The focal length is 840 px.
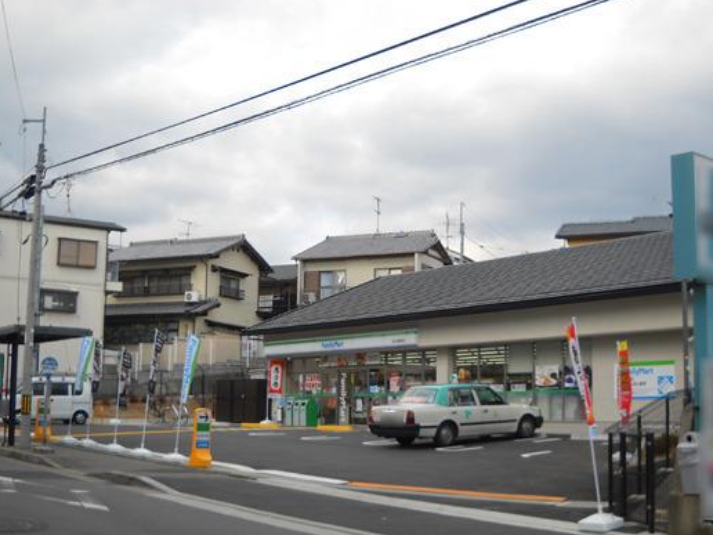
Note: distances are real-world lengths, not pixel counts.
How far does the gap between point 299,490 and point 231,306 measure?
132 feet

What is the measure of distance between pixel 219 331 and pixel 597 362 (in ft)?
108

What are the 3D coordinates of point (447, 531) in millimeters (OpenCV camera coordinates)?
(1190, 3472, 10995)

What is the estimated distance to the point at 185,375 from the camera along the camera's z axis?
20783 mm

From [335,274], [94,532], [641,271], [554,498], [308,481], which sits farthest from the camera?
[335,274]

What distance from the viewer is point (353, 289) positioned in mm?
36457

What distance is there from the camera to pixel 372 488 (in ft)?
51.6

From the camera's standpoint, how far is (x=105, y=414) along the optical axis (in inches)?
1715

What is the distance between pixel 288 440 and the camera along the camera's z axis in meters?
24.4

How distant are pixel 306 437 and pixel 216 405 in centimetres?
1362

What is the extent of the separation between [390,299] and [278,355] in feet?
18.9

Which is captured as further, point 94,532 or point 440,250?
point 440,250

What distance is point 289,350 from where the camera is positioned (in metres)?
34.1

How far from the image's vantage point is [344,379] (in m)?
32.2

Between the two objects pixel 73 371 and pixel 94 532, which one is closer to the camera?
pixel 94 532

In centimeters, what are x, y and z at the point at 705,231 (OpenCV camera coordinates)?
(147, -15, 356)

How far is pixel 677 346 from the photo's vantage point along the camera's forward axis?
22.4m

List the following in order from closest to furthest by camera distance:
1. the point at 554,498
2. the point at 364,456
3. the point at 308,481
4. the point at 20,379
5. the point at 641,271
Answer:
1. the point at 554,498
2. the point at 308,481
3. the point at 364,456
4. the point at 641,271
5. the point at 20,379

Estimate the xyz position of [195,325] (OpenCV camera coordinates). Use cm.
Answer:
(-986, 356, 5138)

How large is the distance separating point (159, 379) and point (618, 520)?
122 ft

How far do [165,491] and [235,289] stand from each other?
41451 millimetres

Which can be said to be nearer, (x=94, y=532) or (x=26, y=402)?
(x=94, y=532)

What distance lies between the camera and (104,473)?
53.7ft
